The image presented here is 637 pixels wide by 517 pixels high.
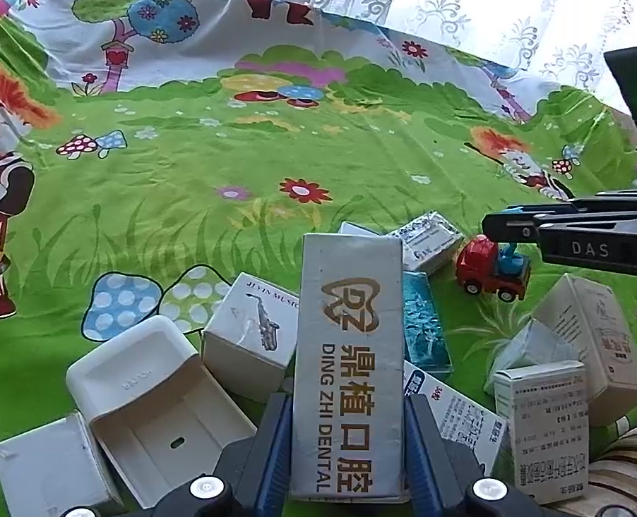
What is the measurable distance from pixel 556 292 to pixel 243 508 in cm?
28.1

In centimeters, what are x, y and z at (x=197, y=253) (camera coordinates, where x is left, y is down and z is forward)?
(7.6, -0.4, 26.8)

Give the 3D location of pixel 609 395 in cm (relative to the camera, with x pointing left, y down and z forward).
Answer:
(-17.7, 8.1, 21.2)

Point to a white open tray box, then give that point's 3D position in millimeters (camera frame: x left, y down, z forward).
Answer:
[155,410], at (77, 69, 184)

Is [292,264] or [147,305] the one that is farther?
[292,264]

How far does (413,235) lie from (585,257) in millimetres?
141

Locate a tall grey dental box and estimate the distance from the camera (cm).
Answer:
[348,339], 11.8 cm

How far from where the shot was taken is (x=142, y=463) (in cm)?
16.9

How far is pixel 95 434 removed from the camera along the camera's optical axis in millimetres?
161

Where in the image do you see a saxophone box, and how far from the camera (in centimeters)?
(251, 333), 18.7 centimeters

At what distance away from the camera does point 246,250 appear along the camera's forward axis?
28.2cm

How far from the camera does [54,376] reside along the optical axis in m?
0.19

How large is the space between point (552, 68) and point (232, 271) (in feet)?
2.98

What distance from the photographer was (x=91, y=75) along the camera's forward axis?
411 millimetres

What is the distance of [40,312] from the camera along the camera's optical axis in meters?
0.21

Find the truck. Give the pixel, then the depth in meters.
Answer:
[493,269], 0.276 meters

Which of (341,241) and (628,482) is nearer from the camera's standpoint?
(341,241)

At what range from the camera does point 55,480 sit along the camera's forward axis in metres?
0.13

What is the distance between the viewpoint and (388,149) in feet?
1.43

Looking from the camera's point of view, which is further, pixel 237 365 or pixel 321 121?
pixel 321 121

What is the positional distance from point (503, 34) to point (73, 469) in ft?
2.96
